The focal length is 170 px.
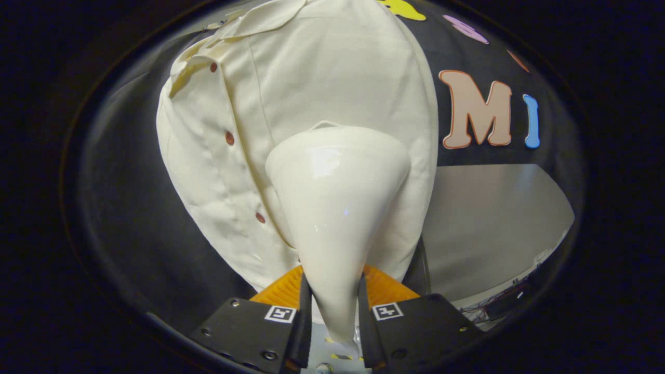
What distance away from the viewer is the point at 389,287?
0.294 ft

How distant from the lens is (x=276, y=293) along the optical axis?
0.08 m

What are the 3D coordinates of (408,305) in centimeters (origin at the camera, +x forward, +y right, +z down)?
(5.9, 3.7, 6.8)

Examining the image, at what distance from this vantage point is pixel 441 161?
41.8 cm

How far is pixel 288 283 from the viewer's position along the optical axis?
0.321ft

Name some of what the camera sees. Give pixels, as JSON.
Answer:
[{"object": "cream button-up shirt", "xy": [311, 83]}, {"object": "white garment steamer", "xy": [338, 207]}]

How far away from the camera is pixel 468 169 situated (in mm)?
264

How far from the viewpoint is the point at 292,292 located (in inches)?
3.46

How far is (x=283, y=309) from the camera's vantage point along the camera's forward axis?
2.41 inches

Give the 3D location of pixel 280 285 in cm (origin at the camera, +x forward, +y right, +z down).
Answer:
(9.4, -4.0, 7.6)

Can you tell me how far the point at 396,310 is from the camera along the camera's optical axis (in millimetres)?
57
